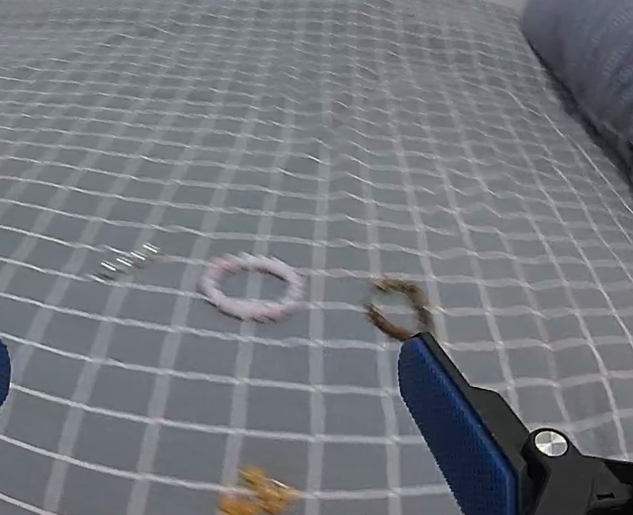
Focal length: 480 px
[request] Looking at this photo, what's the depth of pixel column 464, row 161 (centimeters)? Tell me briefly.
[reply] 58.9 centimetres or so.
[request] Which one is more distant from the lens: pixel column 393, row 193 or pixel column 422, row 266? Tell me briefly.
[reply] Pixel column 393, row 193, by depth.
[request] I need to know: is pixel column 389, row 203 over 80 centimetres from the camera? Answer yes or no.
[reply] no
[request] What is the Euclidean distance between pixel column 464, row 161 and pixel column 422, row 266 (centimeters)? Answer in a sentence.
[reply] It's about 22.5 centimetres.
